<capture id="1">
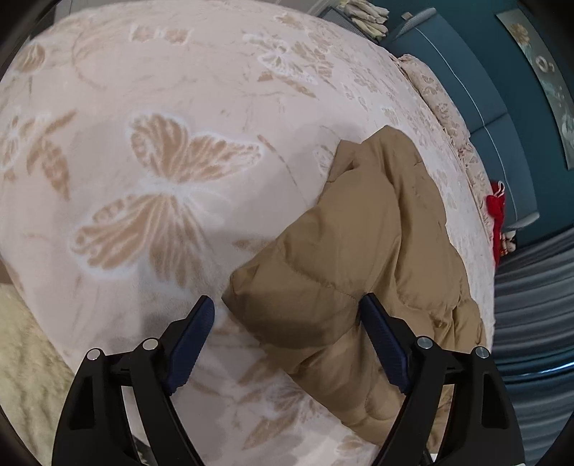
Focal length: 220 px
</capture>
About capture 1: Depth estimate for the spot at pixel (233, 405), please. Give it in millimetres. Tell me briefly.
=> Looks like 101 millimetres.
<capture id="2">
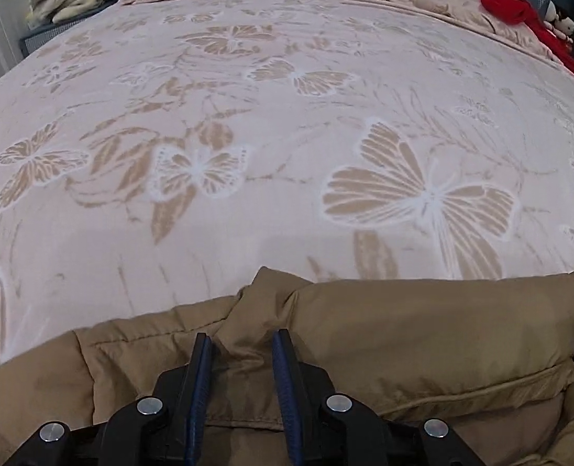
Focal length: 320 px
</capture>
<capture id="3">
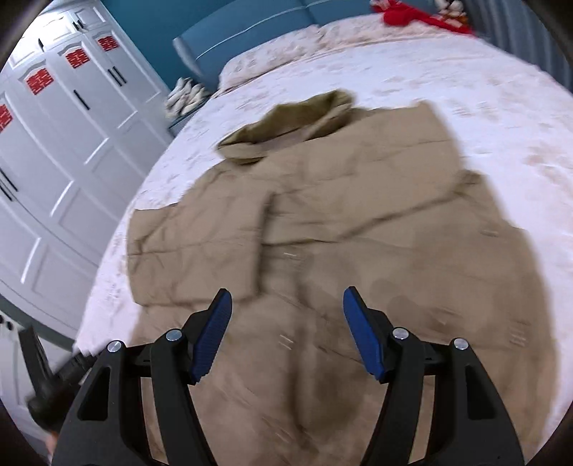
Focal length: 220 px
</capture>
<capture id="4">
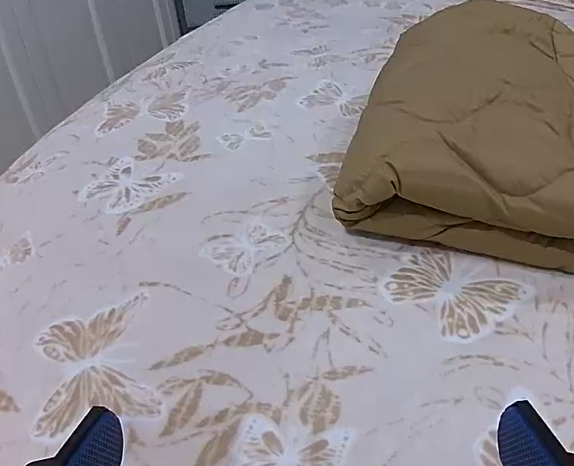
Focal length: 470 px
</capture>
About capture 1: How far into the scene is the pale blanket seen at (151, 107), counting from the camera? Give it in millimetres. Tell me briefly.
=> Looks like 110 millimetres.
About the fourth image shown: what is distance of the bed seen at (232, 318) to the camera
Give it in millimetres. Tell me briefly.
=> 331 millimetres from the camera.
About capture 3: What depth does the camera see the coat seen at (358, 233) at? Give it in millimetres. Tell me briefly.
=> Somewhere near 190 millimetres.
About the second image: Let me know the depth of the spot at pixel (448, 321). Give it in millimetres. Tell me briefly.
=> Looks like 120 millimetres.
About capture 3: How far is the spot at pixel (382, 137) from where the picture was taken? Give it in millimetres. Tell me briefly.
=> Maybe 225 millimetres.
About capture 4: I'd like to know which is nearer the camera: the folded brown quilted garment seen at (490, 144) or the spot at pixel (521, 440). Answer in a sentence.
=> The nearer one is the spot at pixel (521, 440).
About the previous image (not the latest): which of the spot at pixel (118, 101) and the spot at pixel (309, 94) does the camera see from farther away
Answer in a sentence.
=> It's the spot at pixel (118, 101).
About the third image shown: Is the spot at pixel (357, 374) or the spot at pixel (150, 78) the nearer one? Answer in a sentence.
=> The spot at pixel (357, 374) is closest.
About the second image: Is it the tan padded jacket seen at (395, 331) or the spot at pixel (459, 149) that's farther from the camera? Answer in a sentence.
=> The more distant is the spot at pixel (459, 149).
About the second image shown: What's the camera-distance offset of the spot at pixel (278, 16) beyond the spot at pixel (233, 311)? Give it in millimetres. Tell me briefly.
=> Looks like 353 millimetres.
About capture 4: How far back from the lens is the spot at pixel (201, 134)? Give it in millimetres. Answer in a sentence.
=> It's about 568 millimetres away.
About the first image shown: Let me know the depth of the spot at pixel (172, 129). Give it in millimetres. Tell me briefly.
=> Estimated at 117 millimetres.
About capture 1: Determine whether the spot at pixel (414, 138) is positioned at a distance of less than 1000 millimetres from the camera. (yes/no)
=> yes
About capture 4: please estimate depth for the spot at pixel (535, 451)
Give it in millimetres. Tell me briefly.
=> About 82 millimetres.
